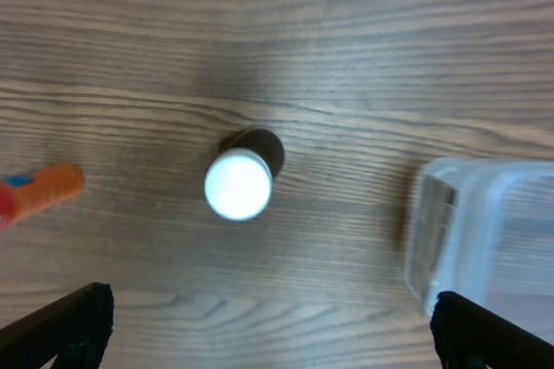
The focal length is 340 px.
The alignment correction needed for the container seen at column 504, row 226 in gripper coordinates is 19.0 centimetres to the right and 7.7 centimetres down.
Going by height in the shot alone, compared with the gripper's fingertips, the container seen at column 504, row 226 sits higher.
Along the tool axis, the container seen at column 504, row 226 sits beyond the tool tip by 15.8 centimetres.
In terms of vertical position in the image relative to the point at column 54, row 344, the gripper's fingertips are further up.
